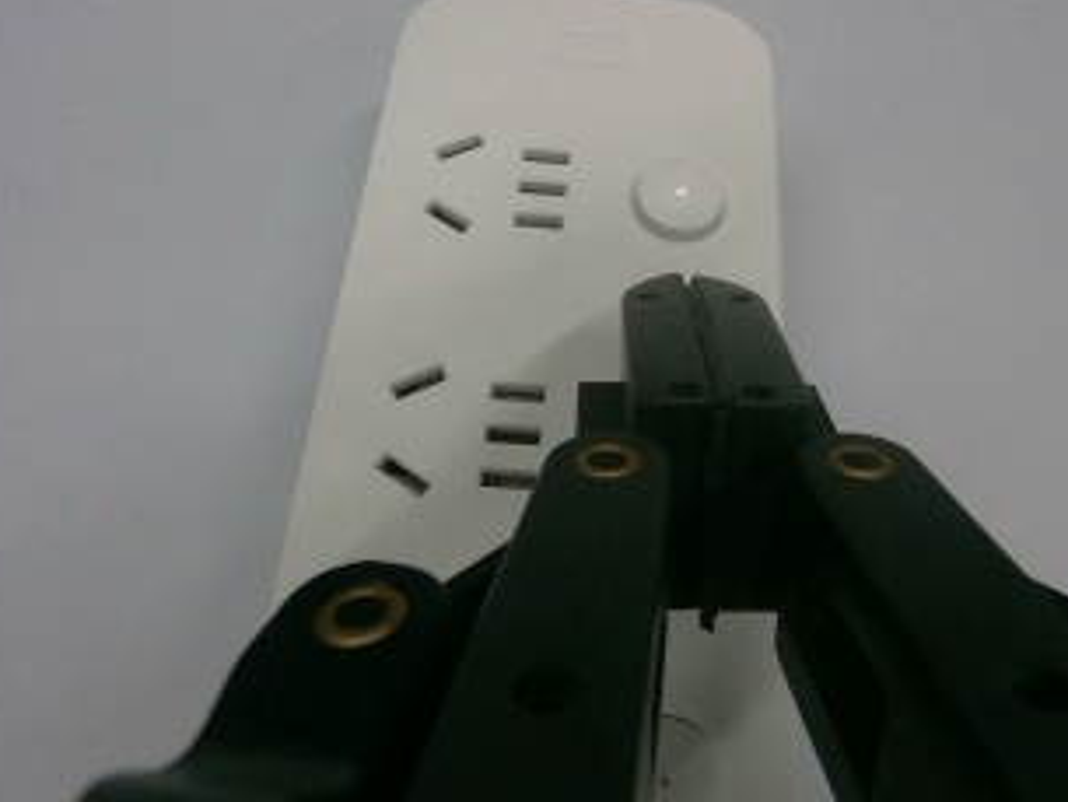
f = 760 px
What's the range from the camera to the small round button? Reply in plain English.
Estimated at 0.126 metres.
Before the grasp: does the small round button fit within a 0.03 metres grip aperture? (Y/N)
Y
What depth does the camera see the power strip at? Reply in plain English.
Estimated at 0.127 metres.
